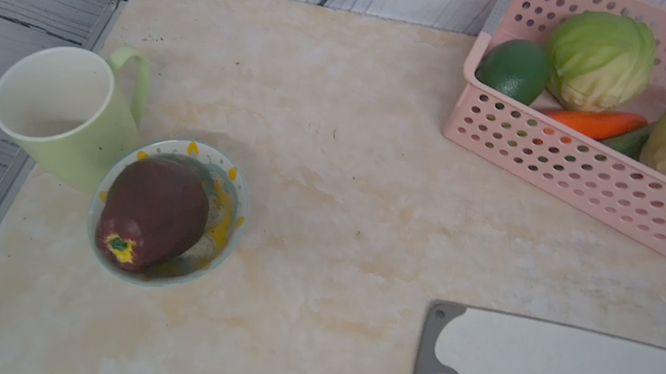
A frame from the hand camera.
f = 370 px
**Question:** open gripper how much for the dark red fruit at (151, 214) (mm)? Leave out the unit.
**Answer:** 75

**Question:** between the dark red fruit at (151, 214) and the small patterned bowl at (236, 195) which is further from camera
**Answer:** small patterned bowl

